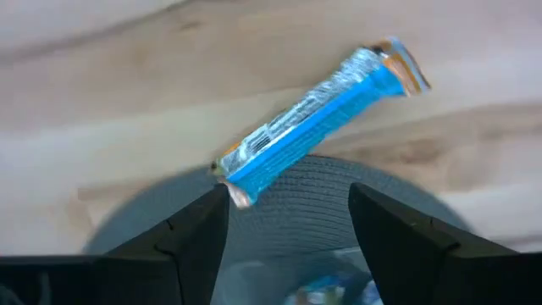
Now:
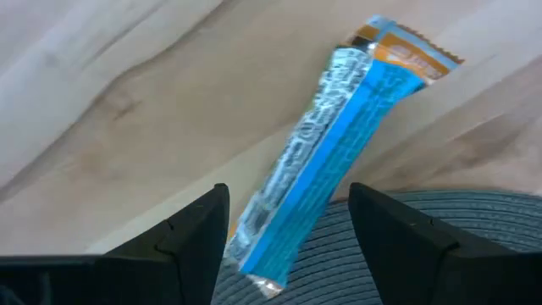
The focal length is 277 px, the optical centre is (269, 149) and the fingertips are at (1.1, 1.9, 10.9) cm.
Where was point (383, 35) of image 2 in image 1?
[394, 52]
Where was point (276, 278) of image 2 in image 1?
[252, 193]
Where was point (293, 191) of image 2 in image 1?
[295, 130]
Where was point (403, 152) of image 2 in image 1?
[371, 136]
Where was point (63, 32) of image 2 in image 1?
out of view
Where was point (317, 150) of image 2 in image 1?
[323, 108]
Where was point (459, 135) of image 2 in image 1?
[410, 140]
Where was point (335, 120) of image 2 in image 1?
[344, 93]
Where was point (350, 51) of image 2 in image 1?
[369, 52]
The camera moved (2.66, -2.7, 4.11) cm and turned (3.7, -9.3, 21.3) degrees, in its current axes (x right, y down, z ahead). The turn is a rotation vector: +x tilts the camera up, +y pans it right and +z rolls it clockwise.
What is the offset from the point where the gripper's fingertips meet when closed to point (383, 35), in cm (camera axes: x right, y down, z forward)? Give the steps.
Match in image 1: (394, 52)
Lens distortion: small
Without the rotation = (394, 52) rotated by (-3.7, 9.3, -21.3) degrees = (403, 16)
Shift in x = 403 − 383 = 20 px
Pixels from centre = 403 − 269 = 134 px
Depth = (focal length × move right − pixels from centre × move ahead) / shift = (277 × 2.66 − 134 × 4.11) / 20 = (736.82 − 550.74) / 20 = 186.08 / 20 = 9.3 cm
Right of the camera = (x − centre x) × depth / focal length = (383 − 269) × 9.3 / 277 = 3.8 cm
Down from the camera = (y − centre y) × depth / focal length = (35 − 149) × 9.3 / 277 = -3.8 cm
From the fingertips = (right, down, depth) − fingertips = (3.8, -3.8, 9.3) − (1.1, 1.9, 10.9) = (2.7, -5.7, -1.6) cm
Would the fingertips close on that exact spot? no
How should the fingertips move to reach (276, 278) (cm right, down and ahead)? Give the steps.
Match in image 1: (252, 193)
Lens distortion: small
Without the rotation = (252, 193) rotated by (-3.7, 9.3, -21.3) degrees = (317, 206)
Shift in y = 206 − 278 = -72 px
Pixels from centre = 206 − 149 = 57 px
Depth = (focal length × move down − pixels from centre × move ahead) / shift = (277 × (-2.7) − 57 × 4.11) / (-72) = (-747.9 − 234.27) / (-72) = -982.17 / (-72) = 13.6 cm
Right of the camera = (x − centre x) × depth / focal length = (276 − 269) × 13.6 / 277 = 0.3 cm
Down from the camera = (y − centre y) × depth / focal length = (278 − 149) × 13.6 / 277 = 6.3 cm
From the fingertips = (right, down, depth) − fingertips = (0.3, 6.3, 13.6) − (1.1, 1.9, 10.9) = (-0.8, 4.4, 2.7) cm
Would the fingertips close on that exact spot? no
